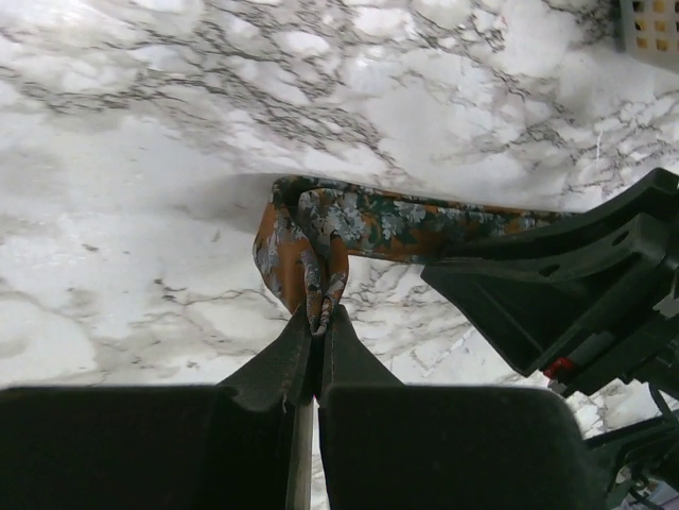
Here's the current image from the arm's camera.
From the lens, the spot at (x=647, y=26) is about 23.0 centimetres away.
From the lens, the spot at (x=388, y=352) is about 28.4 centimetres away.
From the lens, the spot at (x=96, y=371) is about 21.0 centimetres away.
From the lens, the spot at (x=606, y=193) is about 31.1 centimetres away.
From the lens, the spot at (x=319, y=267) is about 15.1 centimetres away.
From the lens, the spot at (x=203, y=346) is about 22.8 centimetres away.
